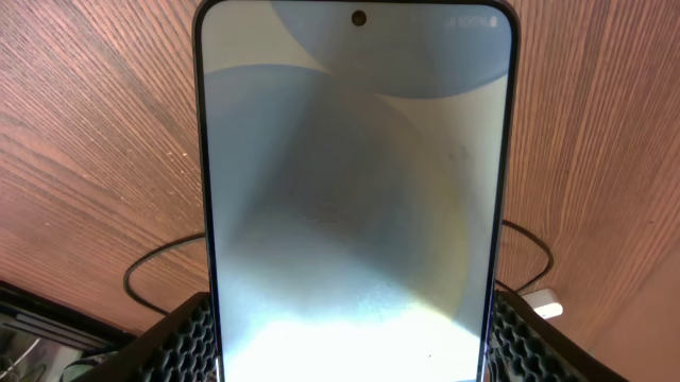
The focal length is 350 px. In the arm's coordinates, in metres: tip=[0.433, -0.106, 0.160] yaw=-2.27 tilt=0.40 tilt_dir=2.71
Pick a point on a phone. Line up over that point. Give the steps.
Phone: pixel (322, 253)
Going straight down, the gripper lands at: (337, 313)
Offset right in the image ≈ -0.002 m
Offset up in the image ≈ 0.021 m
Image right, in the arm's axes = (cos(yaw), sin(yaw)) = (cos(-2.27), sin(-2.27)) = (-0.644, -0.765)
Image up, in the arm's axes = (-sin(yaw), cos(yaw)) = (0.765, -0.644)
Move = offset right × image right + offset up × image up = -0.002 × (-0.644, -0.765) + 0.021 × (0.765, -0.644) = (0.017, -0.012) m
New position = tip + move = (0.433, -0.106) + (0.017, -0.012) = (0.450, -0.118) m
Length of the move = √(0.017² + (-0.012)²) = 0.021 m
Lined up to begin with (within 0.02 m)? 0.021 ≥ 0.02, so no
